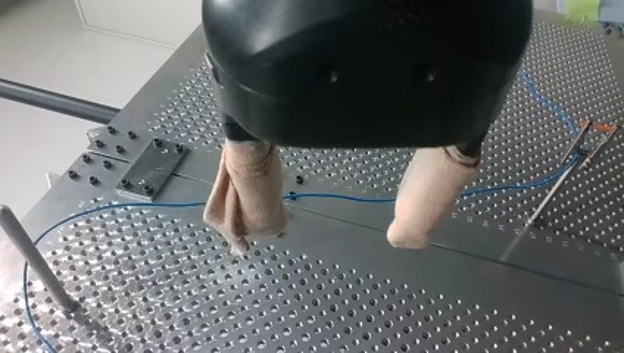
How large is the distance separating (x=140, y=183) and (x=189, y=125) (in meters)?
0.125

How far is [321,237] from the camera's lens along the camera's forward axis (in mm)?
533

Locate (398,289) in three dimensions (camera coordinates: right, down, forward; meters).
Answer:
(0.090, 0.109, 0.495)

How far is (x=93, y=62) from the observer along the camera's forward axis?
189.0 cm

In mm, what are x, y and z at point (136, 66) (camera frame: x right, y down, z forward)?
(-767, -524, 1903)

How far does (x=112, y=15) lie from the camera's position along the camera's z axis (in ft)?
6.393

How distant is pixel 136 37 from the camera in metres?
2.012

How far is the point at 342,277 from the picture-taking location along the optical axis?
49.9cm

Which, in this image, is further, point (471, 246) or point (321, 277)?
point (471, 246)

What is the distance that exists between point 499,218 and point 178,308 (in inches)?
15.90

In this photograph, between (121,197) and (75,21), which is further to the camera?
(75,21)

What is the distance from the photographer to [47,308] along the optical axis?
0.444 m

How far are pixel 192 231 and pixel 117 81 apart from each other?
1541 mm

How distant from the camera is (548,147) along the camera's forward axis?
2.241ft

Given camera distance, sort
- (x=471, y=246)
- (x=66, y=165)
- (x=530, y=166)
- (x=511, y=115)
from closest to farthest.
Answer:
(x=471, y=246), (x=530, y=166), (x=511, y=115), (x=66, y=165)

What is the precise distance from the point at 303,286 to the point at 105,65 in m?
1.764

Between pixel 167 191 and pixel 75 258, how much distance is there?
0.411 ft

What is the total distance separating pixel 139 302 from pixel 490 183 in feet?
1.539

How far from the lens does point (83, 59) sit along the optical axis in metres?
1.893

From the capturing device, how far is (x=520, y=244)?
55.1cm

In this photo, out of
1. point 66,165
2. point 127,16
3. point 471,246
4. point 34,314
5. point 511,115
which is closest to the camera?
point 34,314

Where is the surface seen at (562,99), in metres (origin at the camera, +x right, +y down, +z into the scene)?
(0.428, -0.159, 0.782)

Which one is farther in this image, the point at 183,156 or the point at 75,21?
the point at 75,21
